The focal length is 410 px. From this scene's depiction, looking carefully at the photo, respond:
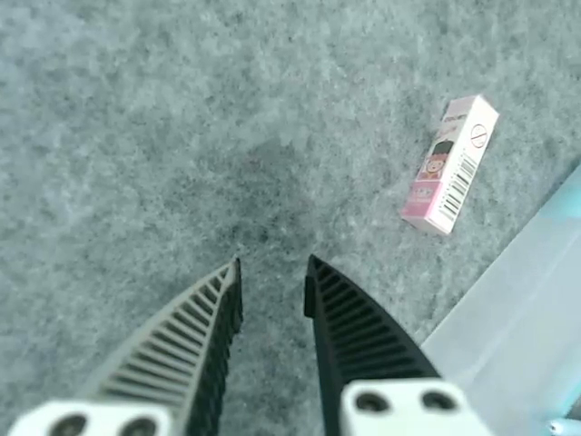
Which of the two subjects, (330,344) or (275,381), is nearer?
(330,344)

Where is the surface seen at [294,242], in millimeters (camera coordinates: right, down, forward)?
(2, 10, 175)

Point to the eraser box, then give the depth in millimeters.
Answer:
(449,163), 196 millimeters

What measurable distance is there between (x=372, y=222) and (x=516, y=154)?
11.3 cm

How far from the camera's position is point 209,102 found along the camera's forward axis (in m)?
0.16

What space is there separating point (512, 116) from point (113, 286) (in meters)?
0.23

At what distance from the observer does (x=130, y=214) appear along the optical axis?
144mm

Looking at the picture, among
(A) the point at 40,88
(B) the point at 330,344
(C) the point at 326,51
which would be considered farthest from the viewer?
(C) the point at 326,51

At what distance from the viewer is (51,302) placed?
133mm

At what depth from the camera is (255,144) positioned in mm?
165

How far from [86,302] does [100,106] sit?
66 mm

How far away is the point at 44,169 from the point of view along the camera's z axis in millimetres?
132

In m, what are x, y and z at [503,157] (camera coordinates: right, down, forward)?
(0.123, -0.036, 0.237)

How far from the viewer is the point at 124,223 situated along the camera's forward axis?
0.14 m

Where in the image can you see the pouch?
(522,310)

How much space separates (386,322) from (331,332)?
1.4 cm

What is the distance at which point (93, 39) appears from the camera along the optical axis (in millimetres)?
138

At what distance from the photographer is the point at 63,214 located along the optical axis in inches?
5.29

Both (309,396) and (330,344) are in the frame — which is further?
(309,396)
